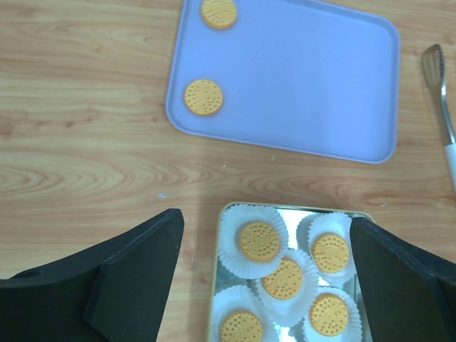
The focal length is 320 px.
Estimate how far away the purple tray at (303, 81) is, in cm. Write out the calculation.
True size ≈ 31.3 cm
Edge pixels: (174, 54), (398, 91)
Size in pixels = √((398 - 174)² + (91 - 54)²) = 227 px
Depth = focal length · true size / size in pixels = 320 · 31.3 / 227 = 44.1 cm
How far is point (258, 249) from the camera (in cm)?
36.8
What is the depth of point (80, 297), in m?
0.070
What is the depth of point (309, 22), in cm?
45.3
